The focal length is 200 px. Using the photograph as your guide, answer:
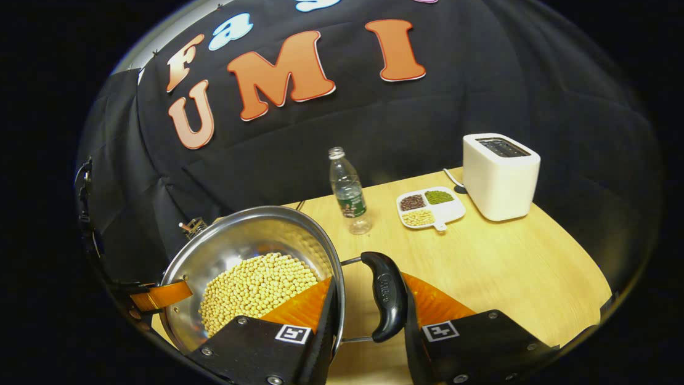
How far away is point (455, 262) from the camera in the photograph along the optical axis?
310 mm

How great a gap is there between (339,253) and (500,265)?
1.148 ft

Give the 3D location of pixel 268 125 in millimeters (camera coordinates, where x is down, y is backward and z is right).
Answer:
(-270, -648, -273)

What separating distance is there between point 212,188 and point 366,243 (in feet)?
2.455

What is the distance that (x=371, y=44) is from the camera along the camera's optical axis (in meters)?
0.501

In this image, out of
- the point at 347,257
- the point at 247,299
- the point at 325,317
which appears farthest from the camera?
the point at 347,257

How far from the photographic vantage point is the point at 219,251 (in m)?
0.260

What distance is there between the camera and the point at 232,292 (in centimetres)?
21.4

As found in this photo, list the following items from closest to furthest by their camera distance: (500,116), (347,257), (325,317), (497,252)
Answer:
1. (325,317)
2. (497,252)
3. (347,257)
4. (500,116)

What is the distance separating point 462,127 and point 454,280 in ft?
2.106

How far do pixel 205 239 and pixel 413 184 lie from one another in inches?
23.56

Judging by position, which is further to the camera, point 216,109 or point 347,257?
point 216,109

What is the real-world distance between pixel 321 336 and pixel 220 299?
235 millimetres

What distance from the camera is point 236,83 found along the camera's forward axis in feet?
1.777

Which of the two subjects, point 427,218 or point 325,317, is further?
point 427,218

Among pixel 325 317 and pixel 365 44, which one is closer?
pixel 325 317

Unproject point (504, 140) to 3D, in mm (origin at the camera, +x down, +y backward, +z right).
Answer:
(-153, -364, 415)

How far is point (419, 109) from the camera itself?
2.018 ft

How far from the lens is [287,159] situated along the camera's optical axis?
0.725 m

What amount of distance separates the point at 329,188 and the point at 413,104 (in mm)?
489

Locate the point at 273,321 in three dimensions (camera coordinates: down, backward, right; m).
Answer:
(0.078, -0.081, -0.040)

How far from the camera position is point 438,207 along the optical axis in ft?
1.484

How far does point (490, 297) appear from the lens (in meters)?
0.210
